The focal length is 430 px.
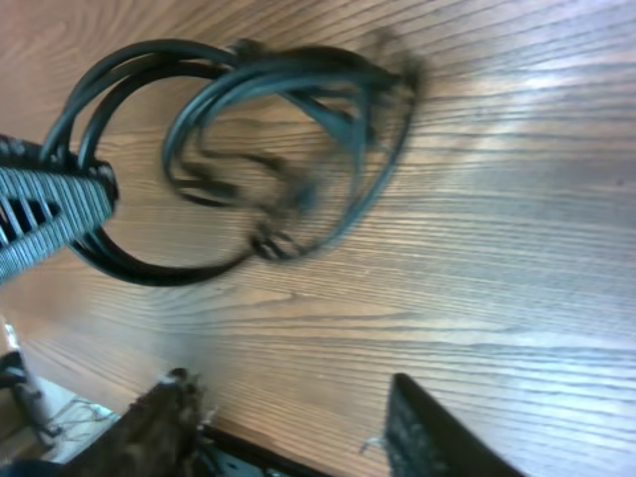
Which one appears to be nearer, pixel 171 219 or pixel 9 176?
pixel 9 176

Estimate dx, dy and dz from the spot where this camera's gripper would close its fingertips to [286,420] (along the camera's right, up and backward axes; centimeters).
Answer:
(-2.9, -15.8, -35.9)

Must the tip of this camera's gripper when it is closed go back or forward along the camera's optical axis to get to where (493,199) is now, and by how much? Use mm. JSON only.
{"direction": "forward", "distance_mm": 179}

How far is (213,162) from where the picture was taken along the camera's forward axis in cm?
38.7

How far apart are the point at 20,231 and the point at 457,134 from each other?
23.8 centimetres

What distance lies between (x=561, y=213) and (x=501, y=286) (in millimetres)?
60

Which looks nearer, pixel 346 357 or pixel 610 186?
pixel 610 186

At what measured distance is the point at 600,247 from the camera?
0.252 meters

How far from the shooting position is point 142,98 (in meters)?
0.409

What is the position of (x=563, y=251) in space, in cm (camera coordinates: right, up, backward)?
(14.7, -0.8, -26.3)

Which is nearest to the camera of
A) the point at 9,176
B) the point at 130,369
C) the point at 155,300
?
the point at 9,176

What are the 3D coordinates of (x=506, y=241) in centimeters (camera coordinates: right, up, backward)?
(11.9, -0.2, -27.8)

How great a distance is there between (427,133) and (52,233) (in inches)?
8.88

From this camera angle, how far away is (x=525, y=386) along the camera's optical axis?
11.95 inches

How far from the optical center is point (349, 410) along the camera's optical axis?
40.0cm

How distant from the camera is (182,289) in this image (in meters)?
0.476

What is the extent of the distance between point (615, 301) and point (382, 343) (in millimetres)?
164

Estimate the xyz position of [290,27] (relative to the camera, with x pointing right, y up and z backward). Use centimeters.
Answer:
(-2.0, 15.2, -30.6)

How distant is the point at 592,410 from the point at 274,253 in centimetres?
25.8

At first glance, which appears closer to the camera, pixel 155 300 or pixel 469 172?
pixel 469 172

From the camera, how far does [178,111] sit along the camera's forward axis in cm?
39.1

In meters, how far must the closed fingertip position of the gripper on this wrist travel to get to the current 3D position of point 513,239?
0.223

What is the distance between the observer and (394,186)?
30.5 cm

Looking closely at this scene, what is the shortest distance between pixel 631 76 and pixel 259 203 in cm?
26.5

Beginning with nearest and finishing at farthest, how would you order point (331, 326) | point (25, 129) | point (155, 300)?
point (331, 326) < point (155, 300) < point (25, 129)

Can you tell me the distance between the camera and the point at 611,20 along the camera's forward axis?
8.56 inches

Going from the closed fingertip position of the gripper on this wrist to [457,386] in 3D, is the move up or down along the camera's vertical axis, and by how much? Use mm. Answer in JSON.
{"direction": "down", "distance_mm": 78}
